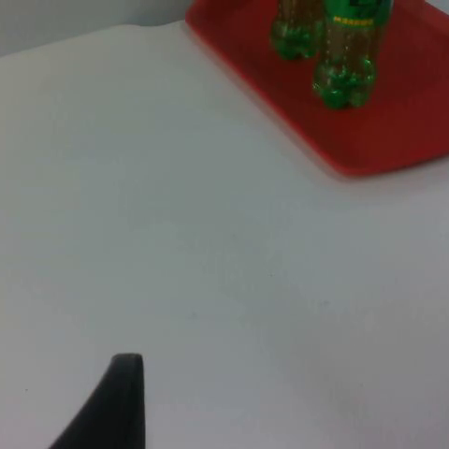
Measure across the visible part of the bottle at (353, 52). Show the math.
Physical size ~ 5.5 cm
Opposite edges: (320, 47), (376, 56)
Size in the image = sqrt((376 - 320)**2 + (56 - 47)**2) = 57 px
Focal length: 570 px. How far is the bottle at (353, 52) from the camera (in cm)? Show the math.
Distance from the camera = focal length * physical size / size in the image = 570 * 5.5 / 57 = 55.0 cm
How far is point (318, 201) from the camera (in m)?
0.518
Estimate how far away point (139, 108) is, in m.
0.630
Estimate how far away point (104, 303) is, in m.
0.468
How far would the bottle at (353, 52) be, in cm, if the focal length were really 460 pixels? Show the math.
Distance from the camera = focal length * physical size / size in the image = 460 * 5.5 / 57 = 44.4 cm
